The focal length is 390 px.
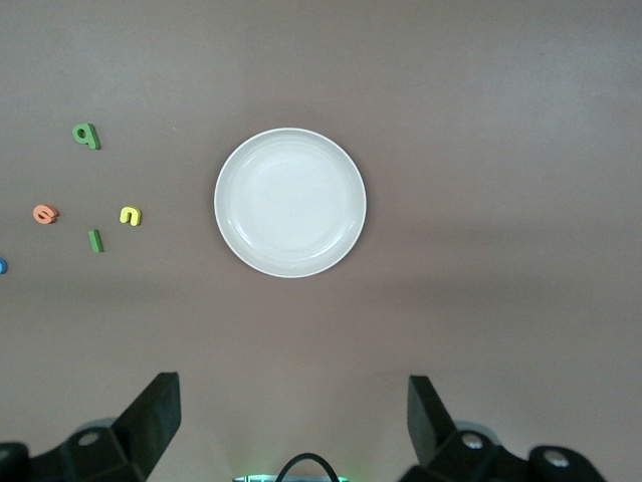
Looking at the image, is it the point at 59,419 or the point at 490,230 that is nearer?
the point at 490,230

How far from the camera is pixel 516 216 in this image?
54.0cm

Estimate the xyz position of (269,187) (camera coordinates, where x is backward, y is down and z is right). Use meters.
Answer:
(-0.522, -0.072, -0.069)

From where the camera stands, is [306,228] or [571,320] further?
[571,320]

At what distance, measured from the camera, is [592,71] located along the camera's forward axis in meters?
0.492

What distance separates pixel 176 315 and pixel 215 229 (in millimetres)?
148

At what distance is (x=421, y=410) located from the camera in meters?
0.126

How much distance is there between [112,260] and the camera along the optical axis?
0.552 m

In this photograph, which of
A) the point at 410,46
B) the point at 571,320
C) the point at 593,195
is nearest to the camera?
the point at 410,46

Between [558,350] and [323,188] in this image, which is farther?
[558,350]

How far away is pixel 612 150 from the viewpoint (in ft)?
1.700

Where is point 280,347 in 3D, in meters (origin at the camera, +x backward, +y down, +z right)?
(-0.591, 0.163, -0.061)

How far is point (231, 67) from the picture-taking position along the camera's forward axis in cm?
48.6

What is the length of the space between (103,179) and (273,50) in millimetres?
282

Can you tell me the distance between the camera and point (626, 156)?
521 millimetres

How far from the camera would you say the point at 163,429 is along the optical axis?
134mm

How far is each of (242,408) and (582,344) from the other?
54.1 cm

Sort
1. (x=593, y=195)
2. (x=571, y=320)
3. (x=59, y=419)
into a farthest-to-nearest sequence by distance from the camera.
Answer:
(x=59, y=419) > (x=571, y=320) > (x=593, y=195)

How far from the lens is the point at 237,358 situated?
595 mm

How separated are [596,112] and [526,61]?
118 millimetres

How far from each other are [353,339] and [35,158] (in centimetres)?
50.5

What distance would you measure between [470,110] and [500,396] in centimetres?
44.2

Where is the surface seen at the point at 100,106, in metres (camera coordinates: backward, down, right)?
(-0.496, -0.172, -0.282)
